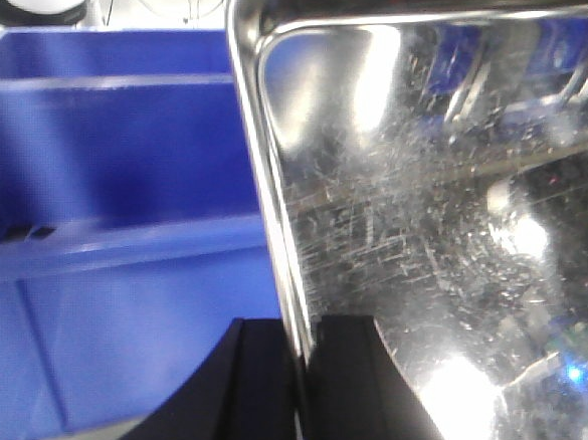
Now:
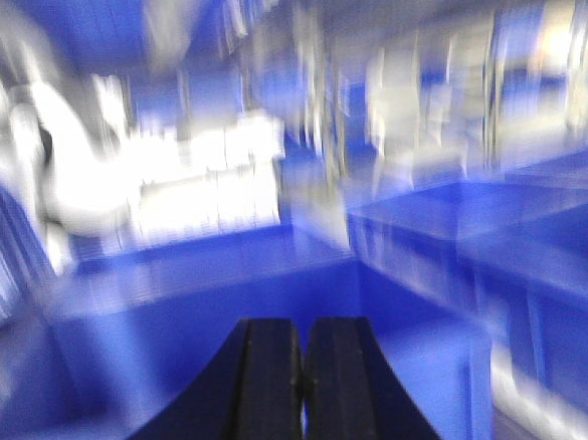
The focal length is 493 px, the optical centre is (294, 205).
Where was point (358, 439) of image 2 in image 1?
on the gripper
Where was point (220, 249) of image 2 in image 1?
[174, 54]
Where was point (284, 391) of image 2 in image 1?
on the gripper
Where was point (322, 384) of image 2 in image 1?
on the gripper
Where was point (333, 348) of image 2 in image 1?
on the gripper
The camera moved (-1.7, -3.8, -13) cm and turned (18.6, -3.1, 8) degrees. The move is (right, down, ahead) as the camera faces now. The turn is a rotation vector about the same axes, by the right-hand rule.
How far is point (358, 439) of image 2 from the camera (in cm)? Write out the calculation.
Match in image 1: it moves with the camera, so can't triangulate
Estimated depth ≈ 7.6 cm
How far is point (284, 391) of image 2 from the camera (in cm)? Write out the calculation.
Match in image 1: it moves with the camera, so can't triangulate
Estimated depth ≈ 8.8 cm
